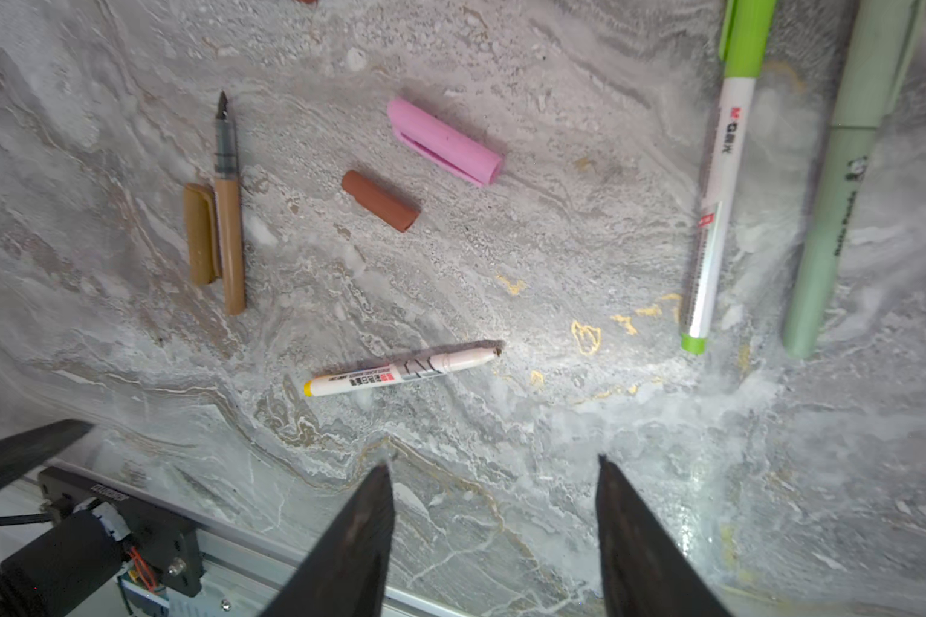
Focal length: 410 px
**Question:** For the gripper to move toward the green cap @ (755, 2), is the correct image-space direction up or down?
**Answer:** up

**Question:** Which sideways direction should the gripper take to line up with the sage cap @ (893, 15)?
**Answer:** right

**Question:** Answer left or right: which side of the green cap @ (755, 2) is the hand on in the photo?
**Answer:** left

**Question:** Is it true that advancing the gripper 0.062 m would make its fingertips undershoot the sage cap @ (893, 15)? Yes or no?
**Answer:** yes

